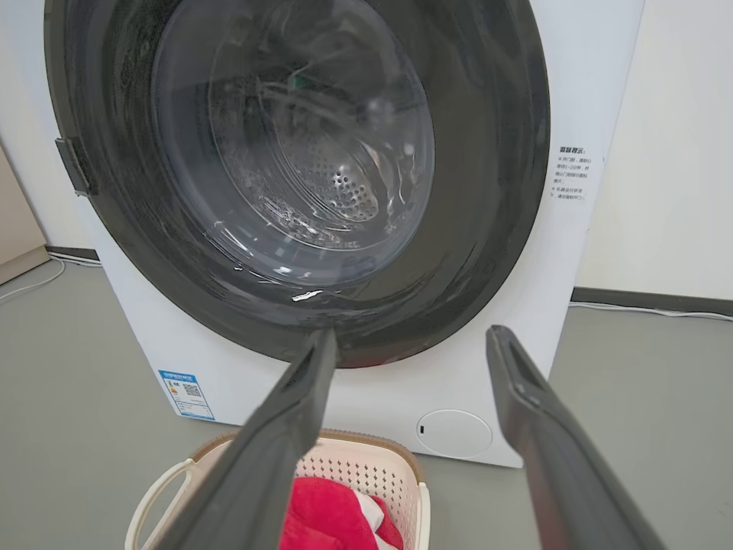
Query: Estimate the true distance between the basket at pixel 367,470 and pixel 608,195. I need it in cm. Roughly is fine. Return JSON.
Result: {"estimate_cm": 70}
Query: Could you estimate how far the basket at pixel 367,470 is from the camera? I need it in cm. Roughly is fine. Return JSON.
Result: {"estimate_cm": 49}
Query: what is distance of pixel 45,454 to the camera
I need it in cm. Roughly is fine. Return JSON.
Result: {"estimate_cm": 71}
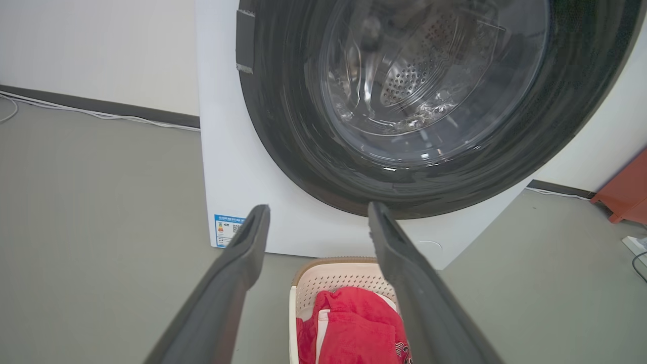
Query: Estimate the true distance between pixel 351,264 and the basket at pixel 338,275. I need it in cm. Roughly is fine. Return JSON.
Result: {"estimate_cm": 4}
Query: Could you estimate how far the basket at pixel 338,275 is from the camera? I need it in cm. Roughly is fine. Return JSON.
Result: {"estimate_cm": 50}
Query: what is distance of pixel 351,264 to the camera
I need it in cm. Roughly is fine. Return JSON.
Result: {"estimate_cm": 49}
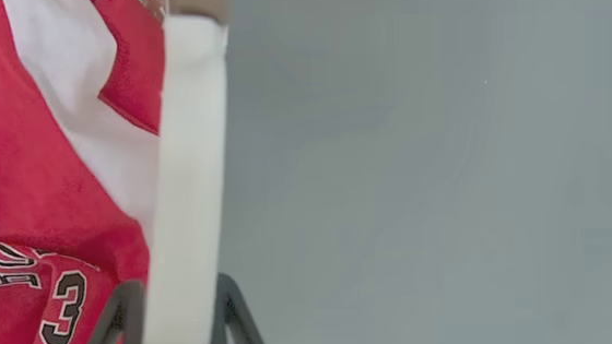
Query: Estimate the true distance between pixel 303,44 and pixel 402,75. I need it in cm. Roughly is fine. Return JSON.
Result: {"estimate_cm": 6}
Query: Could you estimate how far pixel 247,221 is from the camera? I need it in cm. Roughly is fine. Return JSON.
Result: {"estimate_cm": 34}
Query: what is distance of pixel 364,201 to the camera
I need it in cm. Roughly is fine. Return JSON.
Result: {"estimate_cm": 35}
